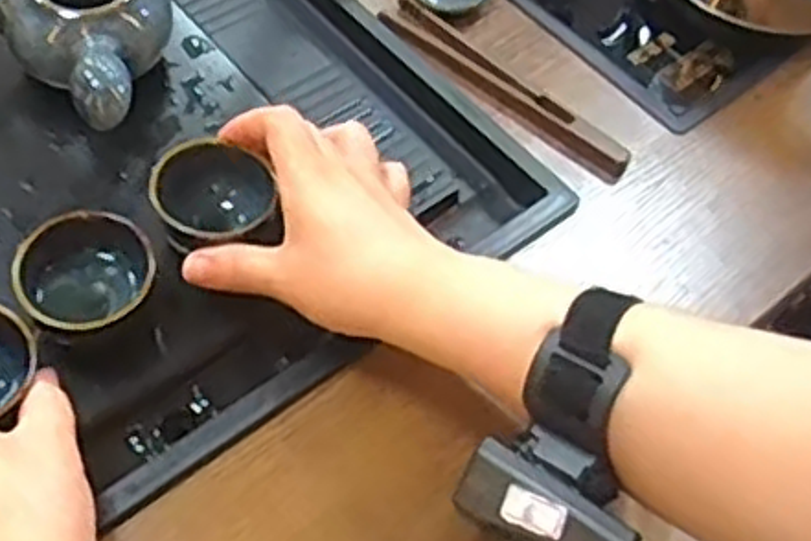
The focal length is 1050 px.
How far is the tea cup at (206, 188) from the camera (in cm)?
54.3
